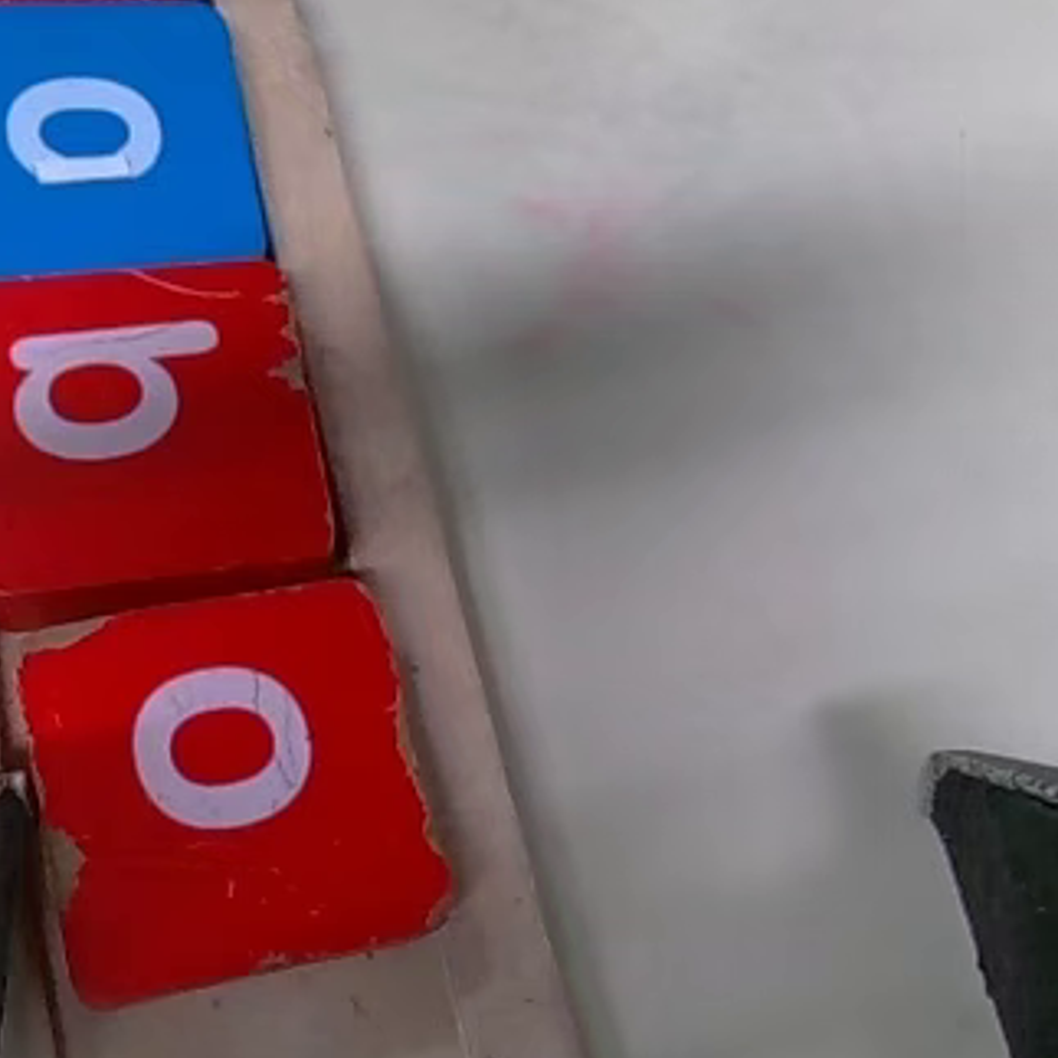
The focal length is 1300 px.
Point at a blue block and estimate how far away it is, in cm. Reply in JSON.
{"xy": [76, 132], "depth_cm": 12.6}
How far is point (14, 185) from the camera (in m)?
0.123
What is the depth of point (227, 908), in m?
0.103
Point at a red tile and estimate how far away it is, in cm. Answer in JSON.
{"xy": [237, 813], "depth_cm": 10.4}
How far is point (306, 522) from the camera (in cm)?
11.5
